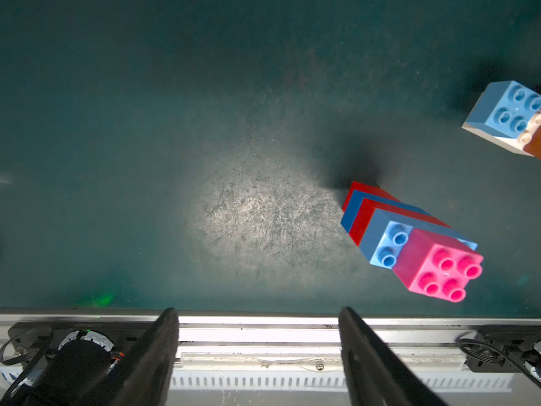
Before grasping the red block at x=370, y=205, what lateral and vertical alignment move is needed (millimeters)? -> 83 millimetres right, 7 millimetres up
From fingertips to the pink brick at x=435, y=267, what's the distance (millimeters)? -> 109 millimetres
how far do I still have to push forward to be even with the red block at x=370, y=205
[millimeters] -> 87 millimetres
